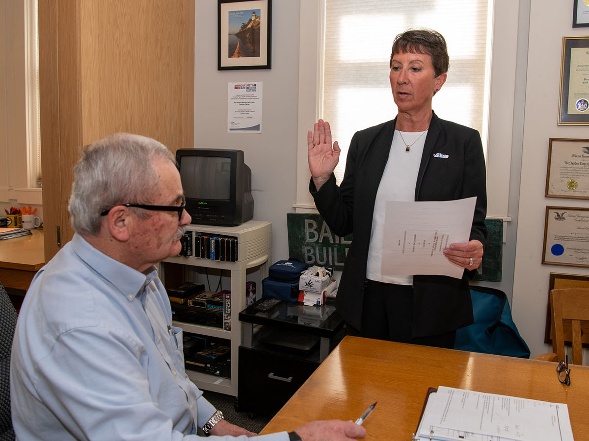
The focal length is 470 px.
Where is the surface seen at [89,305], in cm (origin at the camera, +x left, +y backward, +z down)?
(38, -89, 16)

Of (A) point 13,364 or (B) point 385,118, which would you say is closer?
(A) point 13,364

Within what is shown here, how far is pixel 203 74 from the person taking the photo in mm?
3108

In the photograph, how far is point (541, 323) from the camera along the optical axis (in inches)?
97.0

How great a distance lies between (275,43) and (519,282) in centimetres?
200

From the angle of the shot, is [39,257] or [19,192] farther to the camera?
[19,192]

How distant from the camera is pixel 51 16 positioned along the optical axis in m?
2.24

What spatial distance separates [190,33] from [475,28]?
1769 millimetres

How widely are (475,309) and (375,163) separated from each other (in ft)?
3.79

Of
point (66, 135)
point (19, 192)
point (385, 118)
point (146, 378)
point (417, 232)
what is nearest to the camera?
point (146, 378)

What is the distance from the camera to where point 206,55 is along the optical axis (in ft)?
10.2

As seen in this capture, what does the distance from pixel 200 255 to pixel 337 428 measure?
1841 mm

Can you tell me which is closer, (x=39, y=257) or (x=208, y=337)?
(x=39, y=257)

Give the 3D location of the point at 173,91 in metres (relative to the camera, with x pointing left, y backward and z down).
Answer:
(0.77, -3.01, -0.82)

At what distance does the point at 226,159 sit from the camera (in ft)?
8.85

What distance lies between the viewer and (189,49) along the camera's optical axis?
310 centimetres

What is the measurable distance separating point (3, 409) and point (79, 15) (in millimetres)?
1901

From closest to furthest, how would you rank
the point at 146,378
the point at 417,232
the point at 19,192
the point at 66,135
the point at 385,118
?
the point at 146,378
the point at 417,232
the point at 66,135
the point at 385,118
the point at 19,192

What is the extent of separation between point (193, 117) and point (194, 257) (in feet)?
3.36

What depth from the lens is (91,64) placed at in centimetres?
236

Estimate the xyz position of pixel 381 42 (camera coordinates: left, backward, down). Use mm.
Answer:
(-499, -2693, -1027)

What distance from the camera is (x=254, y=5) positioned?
292 cm

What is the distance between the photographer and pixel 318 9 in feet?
9.04
